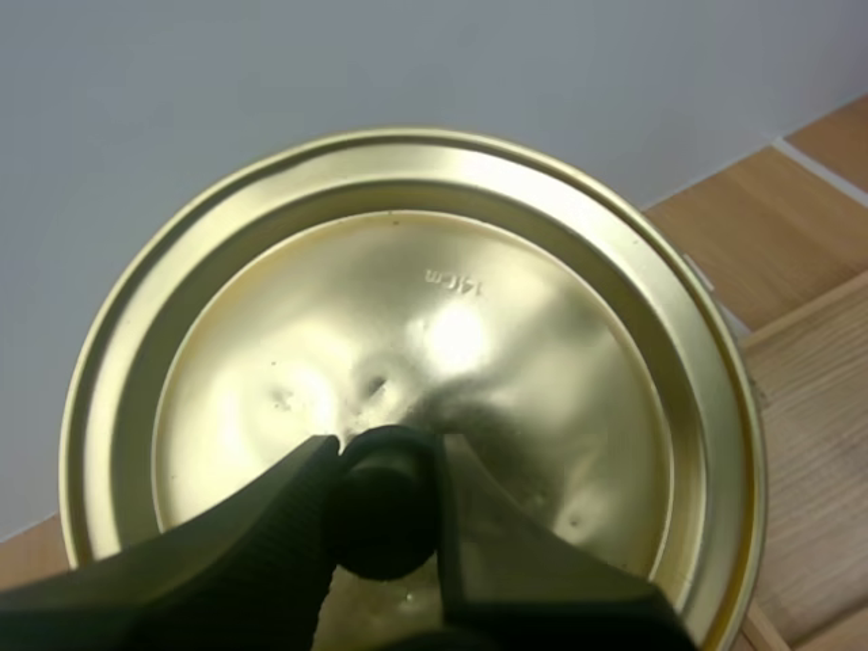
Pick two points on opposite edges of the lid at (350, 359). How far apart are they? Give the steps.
True size ≈ 16.7 cm
Endpoints: (94, 326), (754, 411)
Size in the image = √((754 - 94)² + (411 - 326)²) = 665 px
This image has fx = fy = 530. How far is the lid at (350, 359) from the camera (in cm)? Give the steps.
Depth = focal length · true size / size in the image = 530 · 16.7 / 665 = 13.3 cm
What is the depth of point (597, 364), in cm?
13.7
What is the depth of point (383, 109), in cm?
28.7
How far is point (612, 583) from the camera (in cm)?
5.8
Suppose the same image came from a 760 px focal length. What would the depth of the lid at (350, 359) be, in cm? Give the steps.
Depth = focal length · true size / size in the image = 760 · 16.7 / 665 = 19.1 cm
